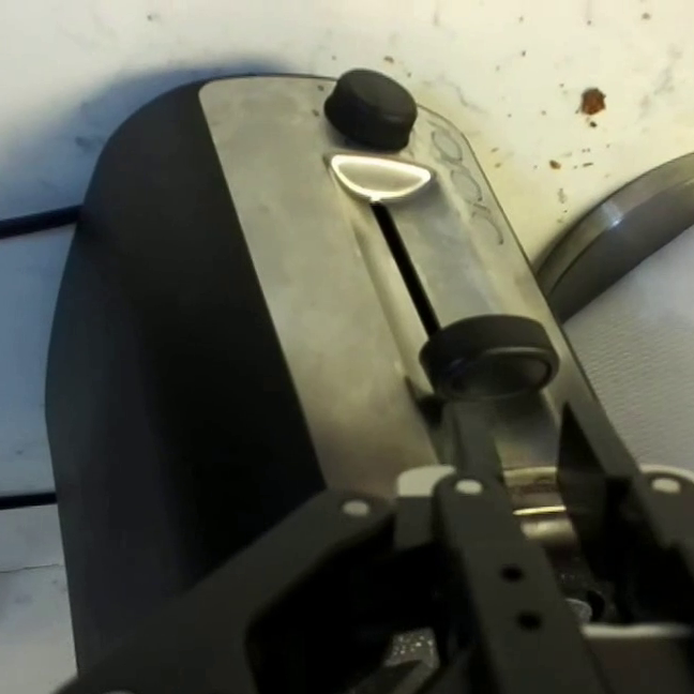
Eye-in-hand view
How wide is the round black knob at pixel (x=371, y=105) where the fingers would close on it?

My estimate is 0.026 m.

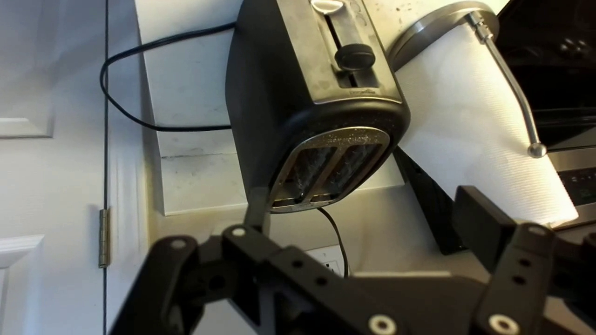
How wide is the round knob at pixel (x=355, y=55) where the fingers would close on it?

My estimate is 0.022 m.

